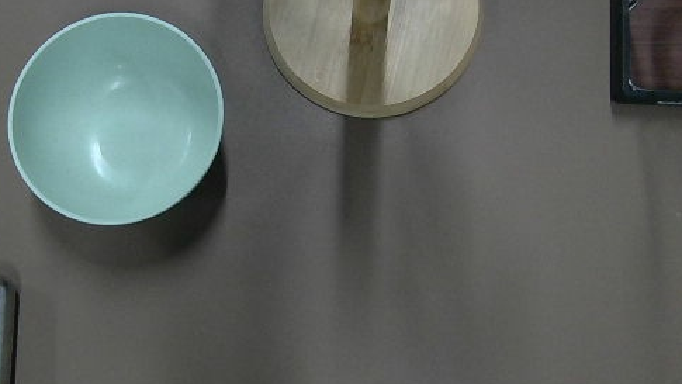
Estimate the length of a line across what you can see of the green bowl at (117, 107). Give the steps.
Physical size ≈ 13.3 cm
Opposite edges: (116, 13), (116, 224)
Size in pixels = 224 − 13 = 211 px
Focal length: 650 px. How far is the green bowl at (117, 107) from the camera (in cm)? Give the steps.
Distance = focal length × physical size / size in pixels = 650 × 13.3 / 211 = 41.0 cm
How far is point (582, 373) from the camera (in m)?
0.407
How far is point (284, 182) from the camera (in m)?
0.440
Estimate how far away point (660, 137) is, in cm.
42.7
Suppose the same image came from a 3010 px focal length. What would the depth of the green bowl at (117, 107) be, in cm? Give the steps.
Distance = focal length × physical size / size in pixels = 3010 × 13.3 / 211 = 189.7 cm
